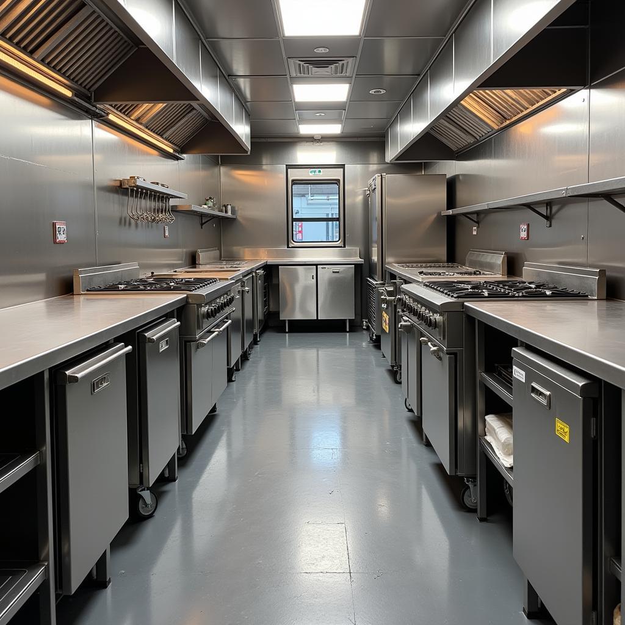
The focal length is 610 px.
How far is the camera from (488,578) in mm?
2039

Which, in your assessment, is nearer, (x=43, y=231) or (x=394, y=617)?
(x=394, y=617)

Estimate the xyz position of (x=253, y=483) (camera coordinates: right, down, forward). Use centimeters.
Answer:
(-28, 81, 289)

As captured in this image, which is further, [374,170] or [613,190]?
[374,170]

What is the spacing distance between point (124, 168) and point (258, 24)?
49.3 inches

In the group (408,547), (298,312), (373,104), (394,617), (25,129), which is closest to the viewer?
(394,617)

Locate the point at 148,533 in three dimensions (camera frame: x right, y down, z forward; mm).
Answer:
(-643, 868, 2393)

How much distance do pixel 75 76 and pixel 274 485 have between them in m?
2.26

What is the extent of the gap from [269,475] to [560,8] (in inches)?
90.7

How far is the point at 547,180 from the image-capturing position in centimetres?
352

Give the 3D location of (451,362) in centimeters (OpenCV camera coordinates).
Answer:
(59, 21, 257)

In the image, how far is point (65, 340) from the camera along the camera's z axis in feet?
5.49

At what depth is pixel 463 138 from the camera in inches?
211

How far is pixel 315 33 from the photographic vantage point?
3998 millimetres

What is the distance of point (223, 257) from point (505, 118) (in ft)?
16.0

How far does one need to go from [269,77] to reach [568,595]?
4545 millimetres

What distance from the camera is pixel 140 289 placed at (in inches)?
127

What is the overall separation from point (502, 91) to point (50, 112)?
8.86ft

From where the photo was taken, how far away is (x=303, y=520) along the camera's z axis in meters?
2.48

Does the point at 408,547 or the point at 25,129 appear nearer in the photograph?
the point at 408,547

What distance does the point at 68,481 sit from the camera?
1.60 metres

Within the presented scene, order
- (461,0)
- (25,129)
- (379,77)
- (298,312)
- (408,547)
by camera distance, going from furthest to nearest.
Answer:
(298,312)
(379,77)
(461,0)
(25,129)
(408,547)

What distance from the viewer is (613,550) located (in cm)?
132
